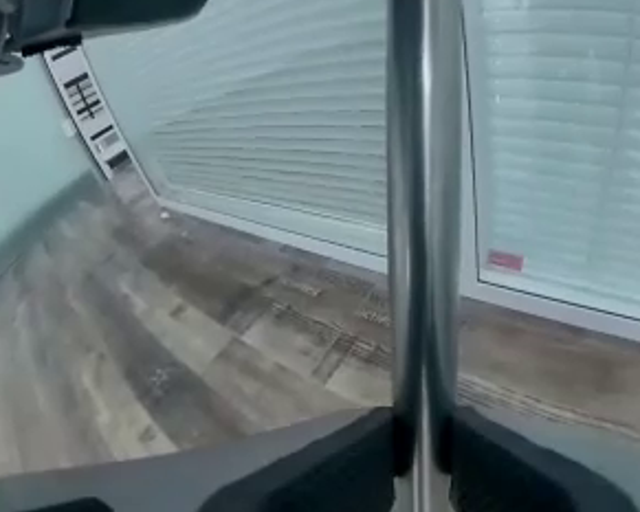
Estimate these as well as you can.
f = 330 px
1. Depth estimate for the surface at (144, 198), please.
about 139.5 centimeters
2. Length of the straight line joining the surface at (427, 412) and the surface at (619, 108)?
about 35.0 centimeters
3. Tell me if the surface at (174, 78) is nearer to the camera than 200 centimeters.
yep
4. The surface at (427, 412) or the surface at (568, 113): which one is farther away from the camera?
the surface at (568, 113)
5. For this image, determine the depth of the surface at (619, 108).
about 22.3 centimeters
